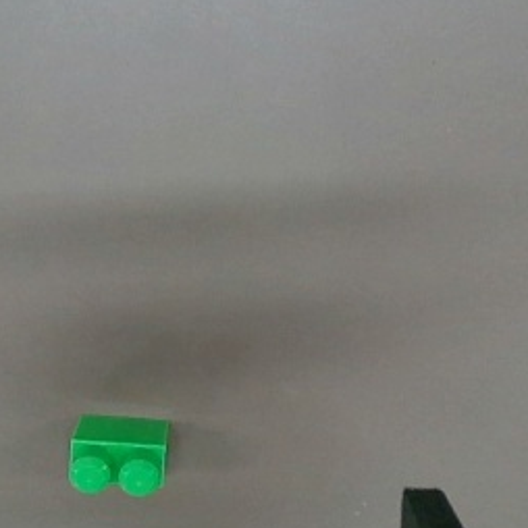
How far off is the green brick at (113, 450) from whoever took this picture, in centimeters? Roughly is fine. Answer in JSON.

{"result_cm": 53}

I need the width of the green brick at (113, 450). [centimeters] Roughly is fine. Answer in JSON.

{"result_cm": 6}

